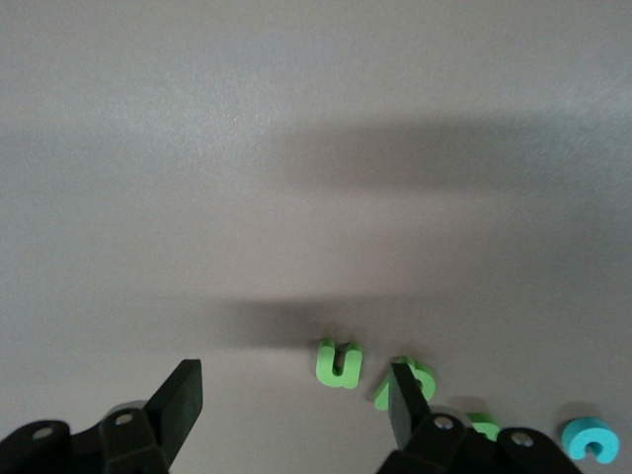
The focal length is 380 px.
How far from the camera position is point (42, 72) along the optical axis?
180mm

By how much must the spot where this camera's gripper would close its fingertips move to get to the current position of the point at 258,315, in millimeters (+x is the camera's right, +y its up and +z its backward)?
(-22, 23, -40)

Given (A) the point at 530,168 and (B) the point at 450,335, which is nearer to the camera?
(A) the point at 530,168

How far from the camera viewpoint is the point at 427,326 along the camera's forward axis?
19.9cm

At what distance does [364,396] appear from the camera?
0.213 m

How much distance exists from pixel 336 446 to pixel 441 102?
0.195 meters

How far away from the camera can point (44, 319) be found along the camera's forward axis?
214 millimetres

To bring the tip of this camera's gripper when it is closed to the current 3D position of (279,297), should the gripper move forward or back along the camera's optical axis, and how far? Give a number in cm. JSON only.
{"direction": "forward", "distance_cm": 3.7}

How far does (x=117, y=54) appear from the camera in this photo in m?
0.176

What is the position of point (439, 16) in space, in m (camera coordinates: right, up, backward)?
(0.052, 0.097, -0.163)

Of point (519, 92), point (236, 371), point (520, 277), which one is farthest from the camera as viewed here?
point (236, 371)

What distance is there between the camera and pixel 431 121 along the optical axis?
174 mm

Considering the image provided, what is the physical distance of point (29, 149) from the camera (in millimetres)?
190

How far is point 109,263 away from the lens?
0.664 ft

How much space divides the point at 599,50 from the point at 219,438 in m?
0.275

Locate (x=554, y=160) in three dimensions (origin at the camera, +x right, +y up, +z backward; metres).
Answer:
(0.108, 0.037, -0.175)

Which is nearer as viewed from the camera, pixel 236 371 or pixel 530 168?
pixel 530 168

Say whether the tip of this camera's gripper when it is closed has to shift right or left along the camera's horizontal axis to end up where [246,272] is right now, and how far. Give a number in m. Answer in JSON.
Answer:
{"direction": "left", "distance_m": 0.027}

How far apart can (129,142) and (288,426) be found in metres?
0.176

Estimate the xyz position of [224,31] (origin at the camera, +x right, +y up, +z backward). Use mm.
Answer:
(-42, 94, -170)

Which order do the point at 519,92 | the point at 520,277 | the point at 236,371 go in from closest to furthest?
the point at 519,92, the point at 520,277, the point at 236,371

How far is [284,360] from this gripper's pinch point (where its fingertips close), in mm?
47

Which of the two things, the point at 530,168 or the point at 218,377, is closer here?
the point at 530,168

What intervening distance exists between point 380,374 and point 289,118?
0.464ft

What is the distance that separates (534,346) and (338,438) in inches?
4.73

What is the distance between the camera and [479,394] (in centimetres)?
20.7
